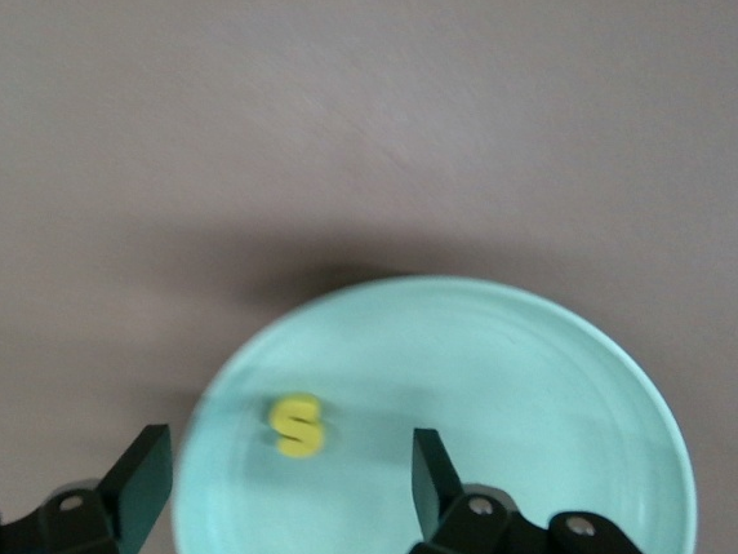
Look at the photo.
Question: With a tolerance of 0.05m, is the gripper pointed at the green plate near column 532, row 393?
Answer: No

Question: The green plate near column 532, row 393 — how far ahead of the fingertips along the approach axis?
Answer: Close to 3.9cm.

